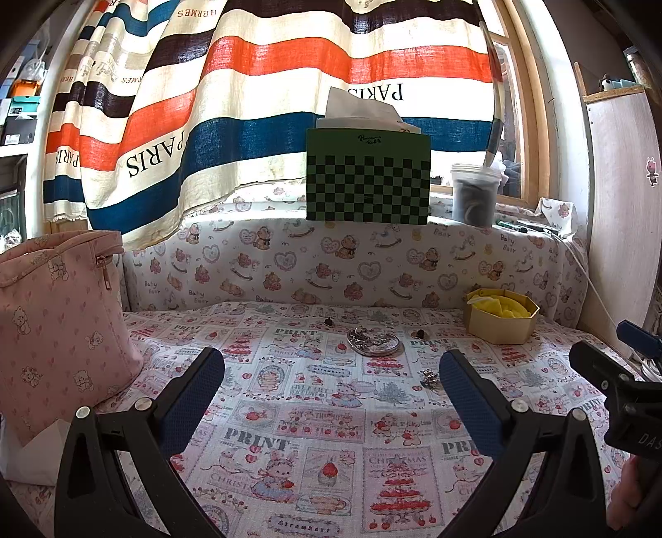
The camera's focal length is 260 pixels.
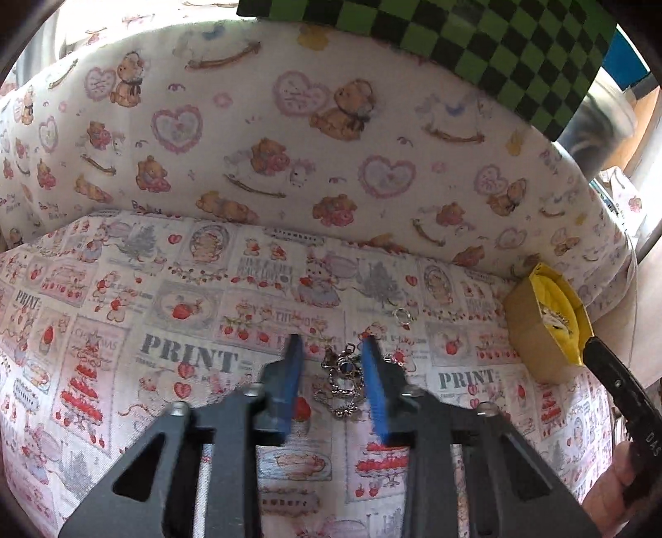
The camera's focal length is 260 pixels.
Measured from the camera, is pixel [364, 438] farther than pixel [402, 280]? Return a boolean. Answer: false
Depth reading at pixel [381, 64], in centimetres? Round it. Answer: 9 centimetres
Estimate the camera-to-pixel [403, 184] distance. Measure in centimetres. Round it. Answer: 15 centimetres
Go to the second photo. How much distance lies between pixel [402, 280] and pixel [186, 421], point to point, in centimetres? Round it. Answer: 16 centimetres
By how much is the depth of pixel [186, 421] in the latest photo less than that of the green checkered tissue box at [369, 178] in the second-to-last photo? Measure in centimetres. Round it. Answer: 27 centimetres
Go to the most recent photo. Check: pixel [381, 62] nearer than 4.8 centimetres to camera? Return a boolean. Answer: false
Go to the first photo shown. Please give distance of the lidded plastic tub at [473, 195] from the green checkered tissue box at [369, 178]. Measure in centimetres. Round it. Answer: 19 centimetres
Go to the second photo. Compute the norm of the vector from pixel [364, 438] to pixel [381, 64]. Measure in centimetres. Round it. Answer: 19 centimetres
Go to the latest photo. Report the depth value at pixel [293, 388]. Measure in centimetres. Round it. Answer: 9 centimetres
